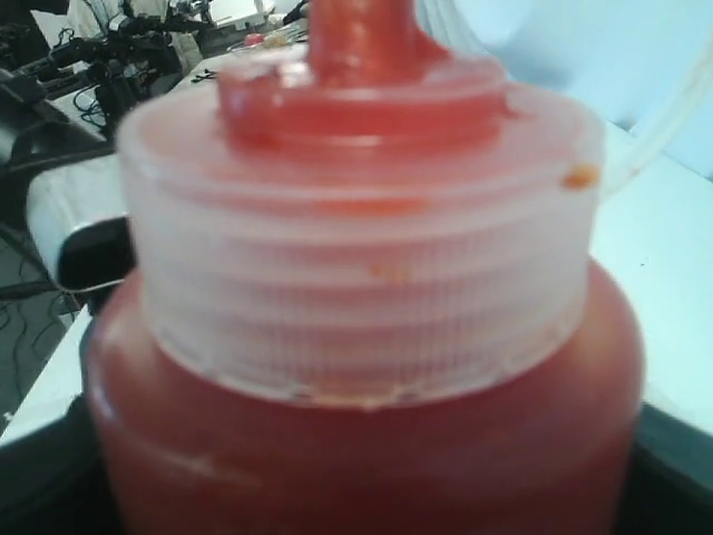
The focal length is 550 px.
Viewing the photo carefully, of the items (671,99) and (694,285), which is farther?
(671,99)

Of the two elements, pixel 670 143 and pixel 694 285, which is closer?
pixel 694 285

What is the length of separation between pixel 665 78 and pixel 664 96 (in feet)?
0.067

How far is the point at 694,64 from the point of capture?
0.526 metres

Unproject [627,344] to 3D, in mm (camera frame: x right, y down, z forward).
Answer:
(196, 72, 398)

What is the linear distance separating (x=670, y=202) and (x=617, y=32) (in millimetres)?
221

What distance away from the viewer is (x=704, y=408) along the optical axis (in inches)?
13.70

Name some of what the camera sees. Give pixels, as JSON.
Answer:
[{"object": "cloudy cap", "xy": [357, 256]}]

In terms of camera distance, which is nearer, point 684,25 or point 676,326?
point 676,326

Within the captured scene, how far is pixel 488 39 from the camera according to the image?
40.43 inches

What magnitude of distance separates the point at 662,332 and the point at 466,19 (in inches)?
33.49

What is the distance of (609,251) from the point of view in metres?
0.511

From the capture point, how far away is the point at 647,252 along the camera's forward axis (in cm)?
49.7

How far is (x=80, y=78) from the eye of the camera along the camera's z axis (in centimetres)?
109.3

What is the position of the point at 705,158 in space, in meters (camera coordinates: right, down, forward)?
(0.356, -0.088, 0.564)

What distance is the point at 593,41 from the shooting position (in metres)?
0.701

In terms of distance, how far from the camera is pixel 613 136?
2.254 feet

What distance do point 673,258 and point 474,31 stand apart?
0.725 meters
